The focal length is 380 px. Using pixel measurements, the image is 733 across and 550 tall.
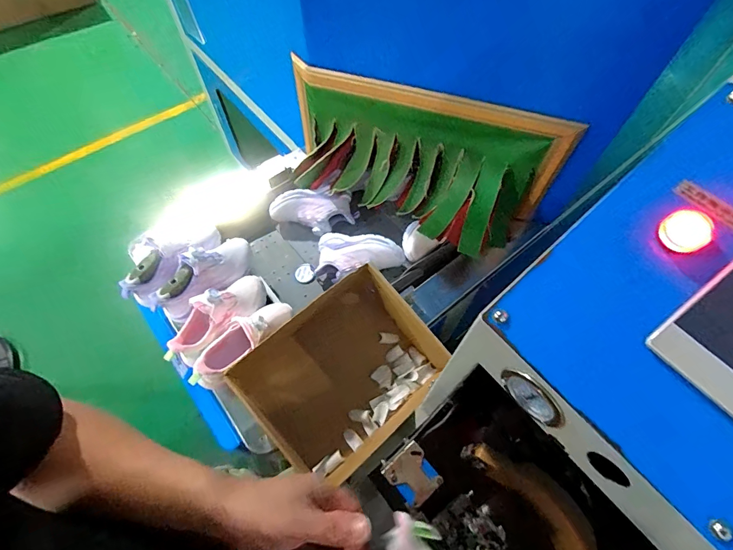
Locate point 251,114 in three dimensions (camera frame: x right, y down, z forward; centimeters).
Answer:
(-47.1, -65.9, 157.8)

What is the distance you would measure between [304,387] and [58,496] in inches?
17.54

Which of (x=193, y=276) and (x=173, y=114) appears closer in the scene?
(x=193, y=276)

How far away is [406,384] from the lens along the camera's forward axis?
74.2cm

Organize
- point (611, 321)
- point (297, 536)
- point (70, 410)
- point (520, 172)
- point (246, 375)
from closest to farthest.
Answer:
point (611, 321) → point (297, 536) → point (70, 410) → point (246, 375) → point (520, 172)

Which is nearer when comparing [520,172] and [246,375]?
[246,375]

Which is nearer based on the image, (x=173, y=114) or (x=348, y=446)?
(x=348, y=446)

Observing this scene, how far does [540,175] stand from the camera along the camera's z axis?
0.793 m

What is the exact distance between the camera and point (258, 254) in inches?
38.44

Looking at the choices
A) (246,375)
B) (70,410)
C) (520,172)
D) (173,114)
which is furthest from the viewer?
(173,114)

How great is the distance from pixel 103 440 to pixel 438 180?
74.7 cm

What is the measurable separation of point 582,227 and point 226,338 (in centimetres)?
59.7

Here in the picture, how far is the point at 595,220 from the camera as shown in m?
0.287

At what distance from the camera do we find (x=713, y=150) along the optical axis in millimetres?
270

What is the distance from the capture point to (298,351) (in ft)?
2.461

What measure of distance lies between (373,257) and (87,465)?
620 mm

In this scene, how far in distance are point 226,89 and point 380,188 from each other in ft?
3.303

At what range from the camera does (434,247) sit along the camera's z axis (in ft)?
2.845

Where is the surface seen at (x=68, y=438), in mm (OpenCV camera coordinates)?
(-267, 147, 346)

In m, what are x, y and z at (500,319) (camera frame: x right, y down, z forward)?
(0.103, 0.034, 0.295)

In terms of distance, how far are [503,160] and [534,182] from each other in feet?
0.267

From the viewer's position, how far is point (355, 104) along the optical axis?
0.821m

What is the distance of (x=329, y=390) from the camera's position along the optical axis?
75.7cm
